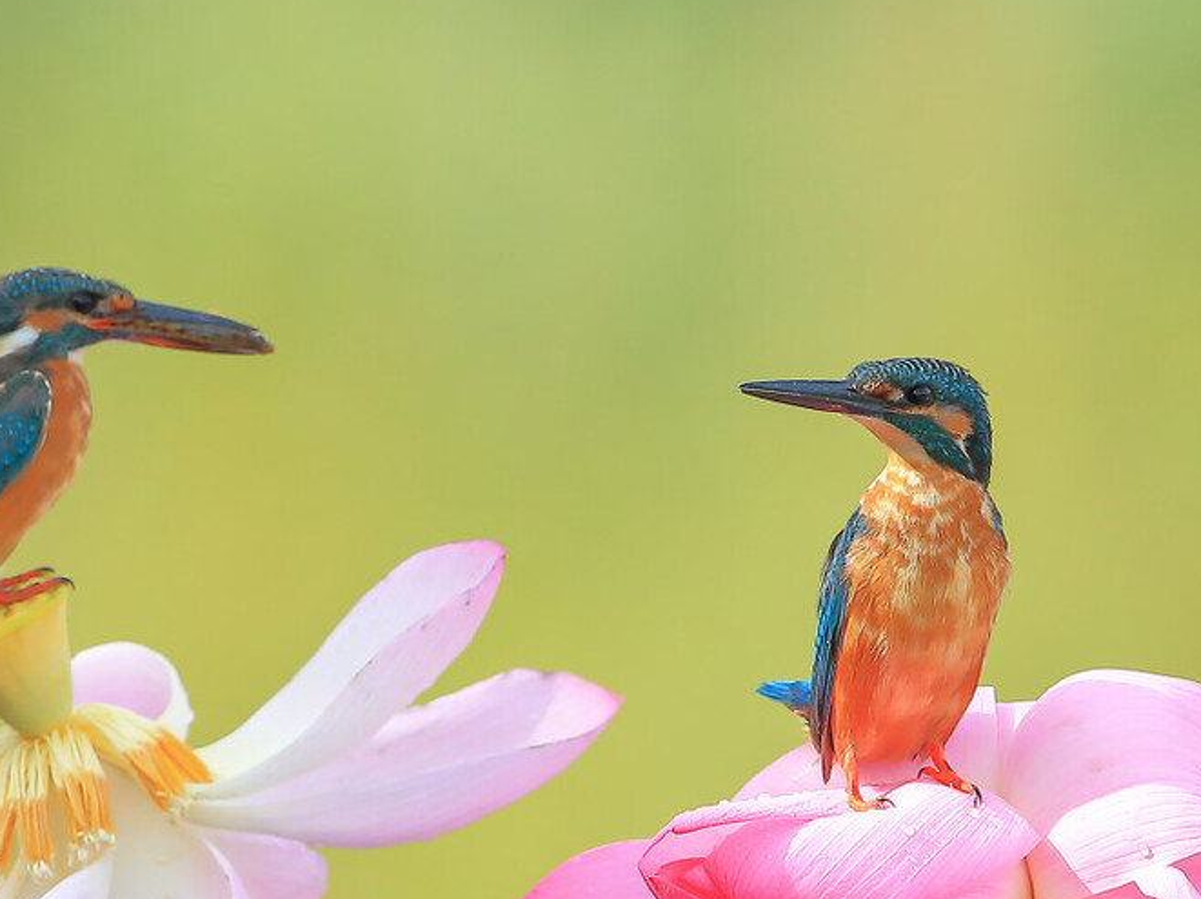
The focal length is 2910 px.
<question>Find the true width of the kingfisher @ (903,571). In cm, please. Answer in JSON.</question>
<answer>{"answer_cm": 5.0}</answer>
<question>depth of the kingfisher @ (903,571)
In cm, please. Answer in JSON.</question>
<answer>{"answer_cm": 80.1}</answer>
